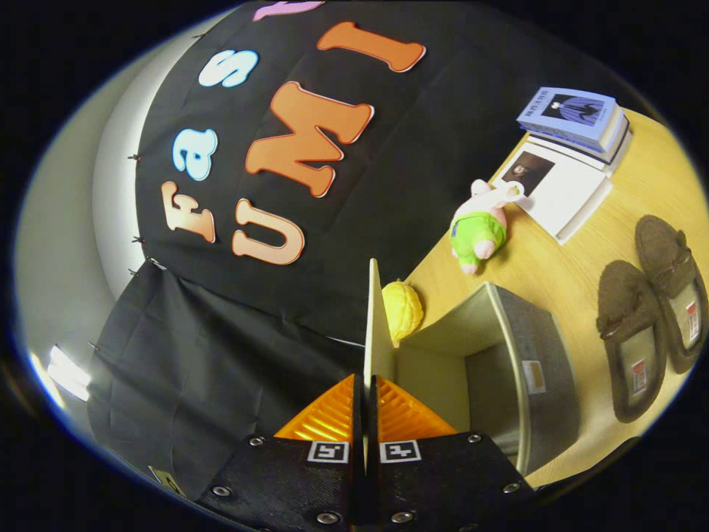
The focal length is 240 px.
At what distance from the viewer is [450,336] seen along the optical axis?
32.2 cm

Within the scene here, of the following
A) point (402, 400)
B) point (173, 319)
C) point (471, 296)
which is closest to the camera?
point (402, 400)

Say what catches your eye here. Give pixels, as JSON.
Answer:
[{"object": "pale wall", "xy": [62, 281]}]

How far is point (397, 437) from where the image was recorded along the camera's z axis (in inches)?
2.93

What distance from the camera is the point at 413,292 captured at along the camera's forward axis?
2.002ft

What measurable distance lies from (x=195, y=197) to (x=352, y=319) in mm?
957

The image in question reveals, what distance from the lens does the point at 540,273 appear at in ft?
1.059

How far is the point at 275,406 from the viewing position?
2.824 ft

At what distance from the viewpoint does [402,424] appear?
0.084m

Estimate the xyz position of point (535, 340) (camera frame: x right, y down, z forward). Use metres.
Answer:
(0.184, 0.086, 0.186)

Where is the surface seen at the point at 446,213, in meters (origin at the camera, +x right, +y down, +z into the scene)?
(0.292, -0.197, 0.721)

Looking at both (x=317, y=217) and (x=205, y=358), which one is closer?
(x=317, y=217)

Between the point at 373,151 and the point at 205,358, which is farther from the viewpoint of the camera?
the point at 205,358

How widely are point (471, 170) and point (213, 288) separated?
130.5cm

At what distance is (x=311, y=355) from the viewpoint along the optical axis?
107.5 cm

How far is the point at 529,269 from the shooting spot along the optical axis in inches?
13.73

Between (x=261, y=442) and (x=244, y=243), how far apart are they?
38.11 inches

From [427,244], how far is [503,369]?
0.587 meters
